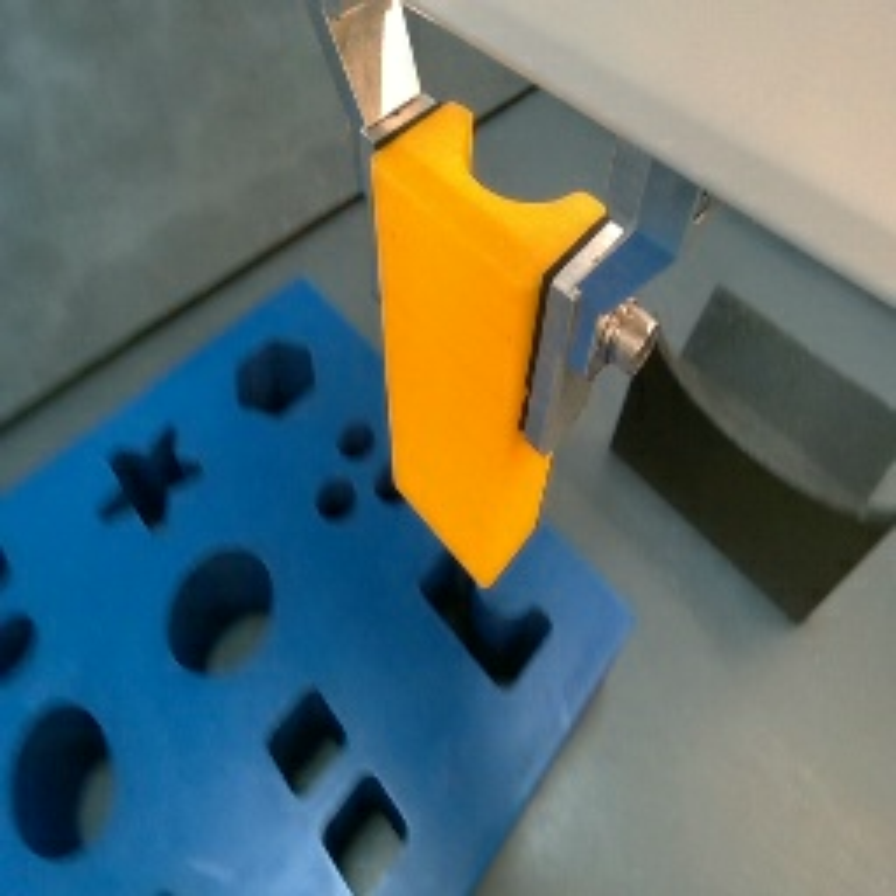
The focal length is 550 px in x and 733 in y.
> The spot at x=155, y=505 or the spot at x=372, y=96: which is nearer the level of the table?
spot at x=155, y=505
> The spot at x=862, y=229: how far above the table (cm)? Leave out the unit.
22.0
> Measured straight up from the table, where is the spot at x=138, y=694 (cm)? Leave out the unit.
4.8
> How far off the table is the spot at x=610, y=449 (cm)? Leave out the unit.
0.0
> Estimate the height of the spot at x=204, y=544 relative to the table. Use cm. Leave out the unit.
4.8
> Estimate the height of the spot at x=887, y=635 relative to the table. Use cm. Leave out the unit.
0.0
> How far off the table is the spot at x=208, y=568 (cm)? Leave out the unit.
4.1
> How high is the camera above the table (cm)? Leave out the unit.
25.5
